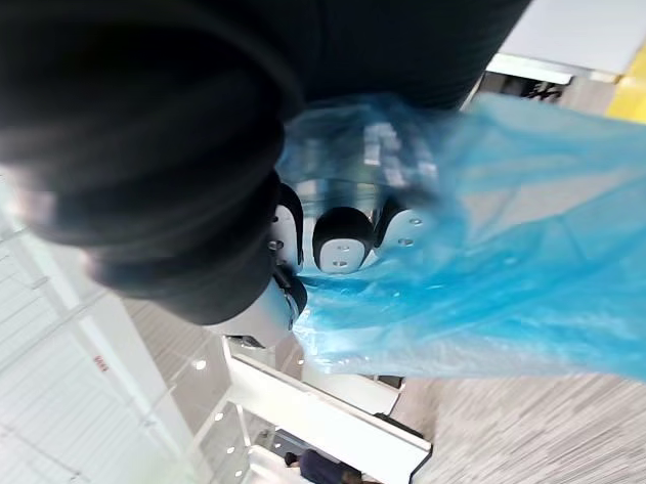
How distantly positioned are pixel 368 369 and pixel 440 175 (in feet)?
0.315

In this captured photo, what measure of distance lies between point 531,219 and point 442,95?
6.0cm

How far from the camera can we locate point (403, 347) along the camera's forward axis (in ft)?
0.461

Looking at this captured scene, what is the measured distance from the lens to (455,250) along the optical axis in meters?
0.111

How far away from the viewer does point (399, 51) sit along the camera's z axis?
6.5 centimetres

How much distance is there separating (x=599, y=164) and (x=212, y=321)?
0.430ft

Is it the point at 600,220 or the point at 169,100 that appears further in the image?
the point at 600,220

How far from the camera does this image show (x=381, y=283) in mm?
123

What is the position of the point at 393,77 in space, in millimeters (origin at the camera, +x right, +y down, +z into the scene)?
(16, -37, 71)

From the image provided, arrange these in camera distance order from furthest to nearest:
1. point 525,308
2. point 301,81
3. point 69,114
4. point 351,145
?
point 525,308 → point 351,145 → point 301,81 → point 69,114

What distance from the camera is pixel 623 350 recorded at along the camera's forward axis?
0.383ft

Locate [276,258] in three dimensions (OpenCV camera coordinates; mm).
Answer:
(-14, 5, 95)

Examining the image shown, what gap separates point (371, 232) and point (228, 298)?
51 millimetres

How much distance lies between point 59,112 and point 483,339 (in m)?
0.149

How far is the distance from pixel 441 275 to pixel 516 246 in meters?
0.027

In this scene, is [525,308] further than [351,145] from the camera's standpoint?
Yes

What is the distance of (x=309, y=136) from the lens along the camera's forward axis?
89 mm

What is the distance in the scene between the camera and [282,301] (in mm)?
100

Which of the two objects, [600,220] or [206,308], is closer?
[206,308]

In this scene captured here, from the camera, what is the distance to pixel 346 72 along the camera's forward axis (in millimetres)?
68

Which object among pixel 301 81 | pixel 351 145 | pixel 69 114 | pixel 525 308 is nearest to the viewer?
pixel 69 114

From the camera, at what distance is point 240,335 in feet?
0.318

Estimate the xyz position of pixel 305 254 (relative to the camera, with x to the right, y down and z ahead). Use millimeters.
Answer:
(-6, 4, 113)
